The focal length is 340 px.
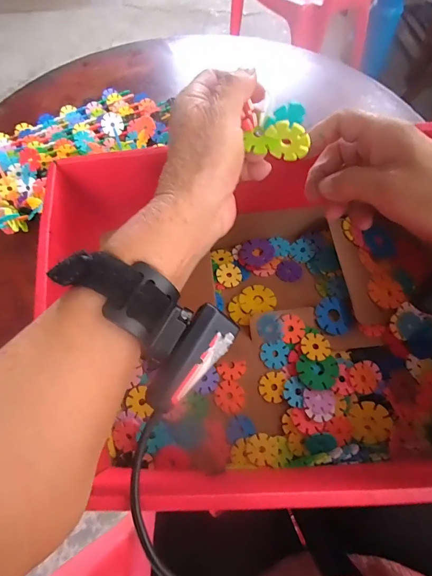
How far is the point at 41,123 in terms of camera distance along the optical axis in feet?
1.892

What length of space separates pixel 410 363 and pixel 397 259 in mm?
125

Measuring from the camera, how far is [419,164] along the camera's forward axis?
0.211m

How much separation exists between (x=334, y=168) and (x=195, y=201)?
0.449 ft

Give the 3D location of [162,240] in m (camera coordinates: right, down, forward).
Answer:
(-0.029, -0.026, 0.188)

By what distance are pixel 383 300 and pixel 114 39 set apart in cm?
181.0

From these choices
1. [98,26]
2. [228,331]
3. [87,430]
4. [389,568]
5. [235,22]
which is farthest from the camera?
[98,26]

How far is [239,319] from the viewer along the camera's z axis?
0.402 m

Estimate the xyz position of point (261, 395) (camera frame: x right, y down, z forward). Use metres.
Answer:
(0.049, 0.115, 0.371)

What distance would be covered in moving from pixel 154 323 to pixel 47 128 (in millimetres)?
540

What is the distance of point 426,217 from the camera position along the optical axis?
219mm

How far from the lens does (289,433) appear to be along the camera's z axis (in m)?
0.358

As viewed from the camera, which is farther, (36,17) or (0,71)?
(36,17)

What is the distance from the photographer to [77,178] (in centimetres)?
32.2

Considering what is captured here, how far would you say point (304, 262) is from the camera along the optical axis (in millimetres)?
439

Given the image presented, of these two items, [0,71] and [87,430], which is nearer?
[87,430]

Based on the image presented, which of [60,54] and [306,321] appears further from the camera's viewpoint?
[60,54]

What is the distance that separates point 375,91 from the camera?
637 mm

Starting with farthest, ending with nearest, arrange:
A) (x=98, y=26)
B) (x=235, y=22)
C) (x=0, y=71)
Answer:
1. (x=98, y=26)
2. (x=0, y=71)
3. (x=235, y=22)

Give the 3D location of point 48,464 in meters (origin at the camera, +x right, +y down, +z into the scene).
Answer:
(-0.072, 0.076, 0.149)

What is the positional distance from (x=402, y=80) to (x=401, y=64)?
0.200 feet

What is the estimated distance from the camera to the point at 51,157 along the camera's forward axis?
1.800 feet

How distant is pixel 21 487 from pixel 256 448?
255mm
